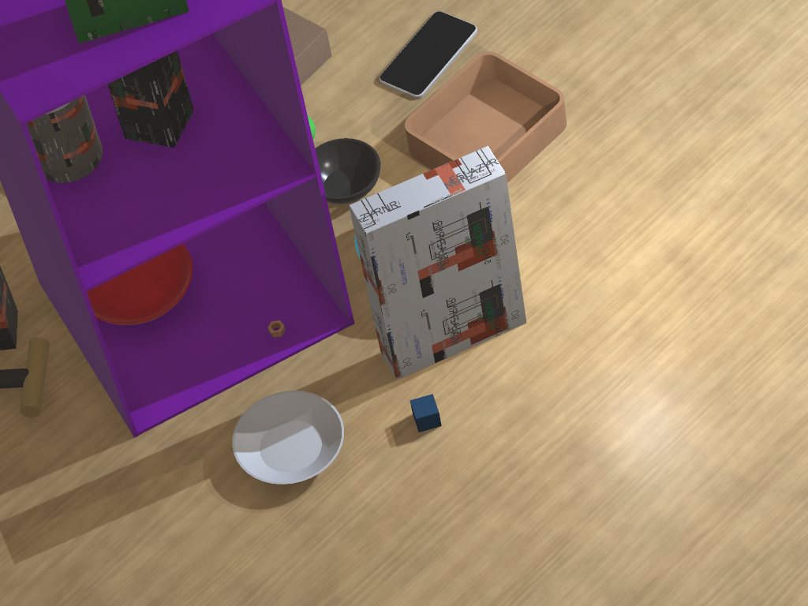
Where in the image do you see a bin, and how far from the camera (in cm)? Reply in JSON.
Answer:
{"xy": [488, 116], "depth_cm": 351.3}

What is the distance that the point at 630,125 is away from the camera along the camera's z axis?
3475 millimetres

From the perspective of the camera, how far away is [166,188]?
309.5 centimetres

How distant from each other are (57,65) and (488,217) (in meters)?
0.584

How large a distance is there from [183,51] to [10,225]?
1.414ft

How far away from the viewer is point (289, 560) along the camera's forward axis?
10.213ft

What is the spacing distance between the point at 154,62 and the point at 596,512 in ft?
2.508

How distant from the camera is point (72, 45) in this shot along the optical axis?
2.837 meters

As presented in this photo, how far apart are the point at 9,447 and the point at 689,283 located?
0.904 m

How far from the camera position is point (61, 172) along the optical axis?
309.8 cm

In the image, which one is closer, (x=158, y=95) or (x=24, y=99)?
(x=24, y=99)

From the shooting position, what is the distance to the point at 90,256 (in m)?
3.044

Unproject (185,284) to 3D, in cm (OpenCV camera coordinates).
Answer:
(-28.9, -2.5, 335.7)

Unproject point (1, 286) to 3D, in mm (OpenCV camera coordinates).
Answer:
(-527, -21, 3325)

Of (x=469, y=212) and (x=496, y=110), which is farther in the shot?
(x=496, y=110)

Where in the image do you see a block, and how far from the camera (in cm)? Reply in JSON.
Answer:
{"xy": [425, 413], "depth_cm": 318.6}

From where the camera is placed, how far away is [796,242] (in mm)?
3317

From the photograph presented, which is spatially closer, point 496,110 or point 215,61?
point 215,61

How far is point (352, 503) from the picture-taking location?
3.153 metres
